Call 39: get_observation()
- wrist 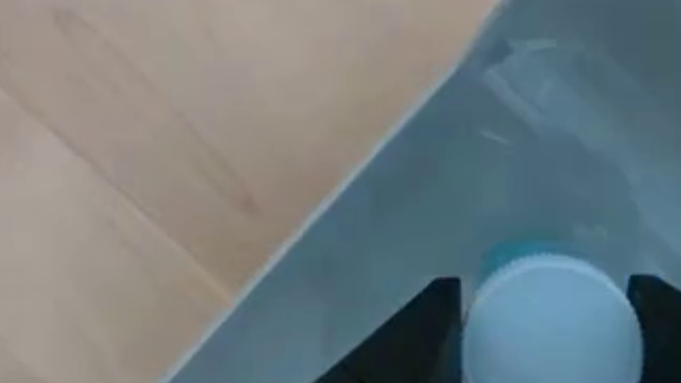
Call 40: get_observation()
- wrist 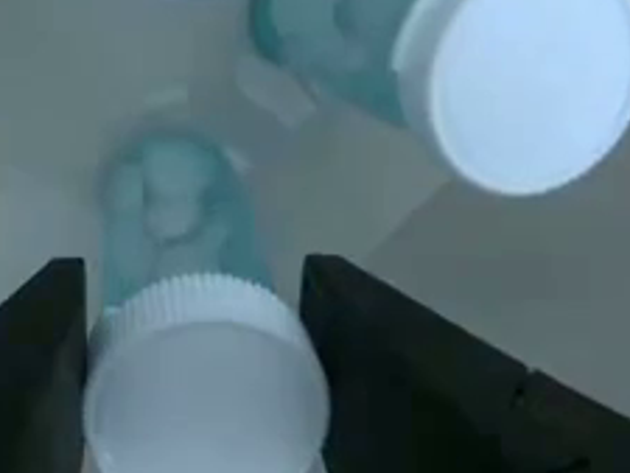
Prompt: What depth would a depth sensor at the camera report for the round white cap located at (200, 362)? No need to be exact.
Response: 9 cm

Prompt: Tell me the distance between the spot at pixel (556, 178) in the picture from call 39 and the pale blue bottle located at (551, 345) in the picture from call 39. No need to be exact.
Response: 8 cm

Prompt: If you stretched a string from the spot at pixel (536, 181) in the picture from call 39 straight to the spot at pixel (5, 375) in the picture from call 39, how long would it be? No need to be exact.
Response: 14 cm

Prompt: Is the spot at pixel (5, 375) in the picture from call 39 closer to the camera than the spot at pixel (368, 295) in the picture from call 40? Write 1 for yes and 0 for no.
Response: 0

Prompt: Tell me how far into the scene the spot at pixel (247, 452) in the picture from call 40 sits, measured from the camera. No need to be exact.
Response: 10 cm

